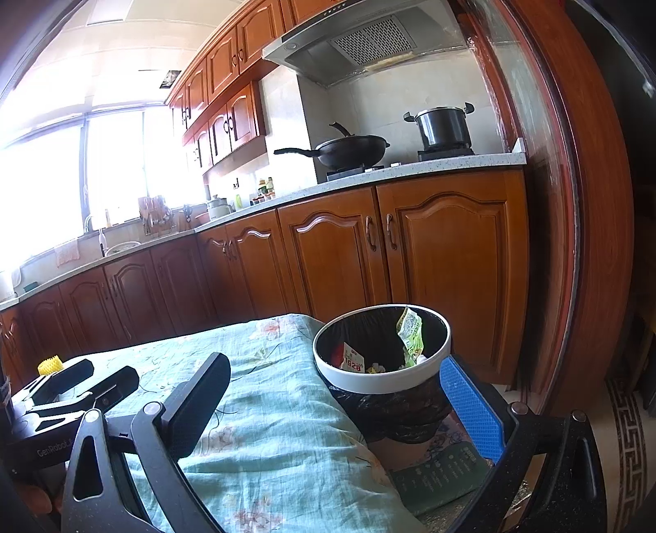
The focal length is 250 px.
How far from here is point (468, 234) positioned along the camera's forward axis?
62.5 centimetres

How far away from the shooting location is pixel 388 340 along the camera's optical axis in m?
0.445

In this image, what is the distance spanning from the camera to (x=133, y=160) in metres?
1.481

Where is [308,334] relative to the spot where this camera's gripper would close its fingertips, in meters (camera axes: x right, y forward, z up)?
(-0.042, 0.314, -0.059)

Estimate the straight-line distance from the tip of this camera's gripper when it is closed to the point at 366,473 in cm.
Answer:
13.6

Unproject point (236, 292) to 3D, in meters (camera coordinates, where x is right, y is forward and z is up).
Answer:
(-0.553, 1.394, -0.066)

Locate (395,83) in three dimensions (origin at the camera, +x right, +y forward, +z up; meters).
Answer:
(0.348, 1.029, 1.077)

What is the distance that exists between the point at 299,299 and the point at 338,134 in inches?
37.48

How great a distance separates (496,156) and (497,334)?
525 mm

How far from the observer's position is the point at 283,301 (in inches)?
46.04

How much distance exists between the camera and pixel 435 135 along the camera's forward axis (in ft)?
2.584

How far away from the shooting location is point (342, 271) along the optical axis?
919 mm

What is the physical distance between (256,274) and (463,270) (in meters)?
0.950

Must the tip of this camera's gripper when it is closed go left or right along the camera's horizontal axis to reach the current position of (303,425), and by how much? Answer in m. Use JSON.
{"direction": "left", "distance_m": 0.030}

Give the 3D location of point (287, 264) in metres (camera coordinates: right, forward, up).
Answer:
(-0.189, 1.070, 0.072)

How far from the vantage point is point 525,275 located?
54.8 cm

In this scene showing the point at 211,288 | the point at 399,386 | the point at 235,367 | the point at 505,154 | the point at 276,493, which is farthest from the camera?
the point at 211,288

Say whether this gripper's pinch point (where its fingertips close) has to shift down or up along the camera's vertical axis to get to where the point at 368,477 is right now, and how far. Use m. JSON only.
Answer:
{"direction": "down", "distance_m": 0.130}

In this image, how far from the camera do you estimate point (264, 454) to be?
18.9cm

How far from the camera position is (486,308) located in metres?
0.657

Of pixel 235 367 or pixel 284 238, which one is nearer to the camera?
pixel 235 367

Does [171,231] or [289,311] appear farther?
[171,231]

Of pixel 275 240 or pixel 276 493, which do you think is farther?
pixel 275 240

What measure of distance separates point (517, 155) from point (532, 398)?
732 mm

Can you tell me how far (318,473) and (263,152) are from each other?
1.869m

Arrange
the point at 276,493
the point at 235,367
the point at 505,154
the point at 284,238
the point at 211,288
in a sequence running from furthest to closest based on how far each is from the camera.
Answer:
the point at 211,288 → the point at 284,238 → the point at 505,154 → the point at 235,367 → the point at 276,493

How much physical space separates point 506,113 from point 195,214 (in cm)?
221.7
